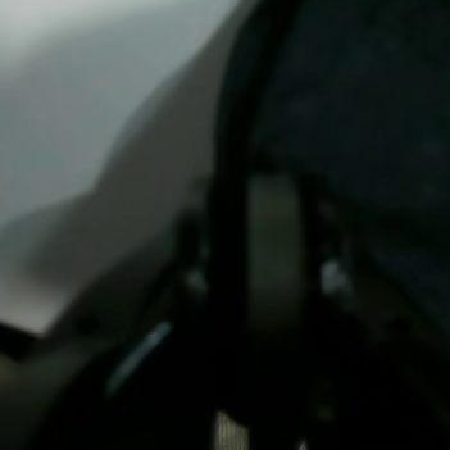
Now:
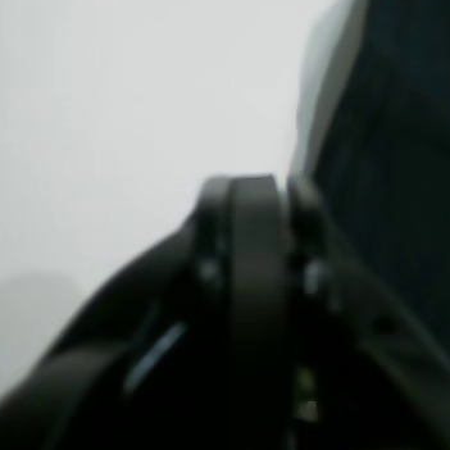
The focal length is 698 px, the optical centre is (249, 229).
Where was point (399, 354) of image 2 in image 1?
on the gripper
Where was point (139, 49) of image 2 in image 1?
out of view
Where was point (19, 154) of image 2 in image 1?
out of view
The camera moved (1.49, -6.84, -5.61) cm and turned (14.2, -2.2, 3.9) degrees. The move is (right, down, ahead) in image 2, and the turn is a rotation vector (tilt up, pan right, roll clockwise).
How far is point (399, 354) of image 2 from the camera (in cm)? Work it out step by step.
Match in image 1: it moves with the camera, so can't triangulate
Depth by eye ≈ 7.9 cm
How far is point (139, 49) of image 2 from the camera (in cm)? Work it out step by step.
Match in image 1: out of view, so can't triangulate
Depth by eye ≈ 20.9 cm
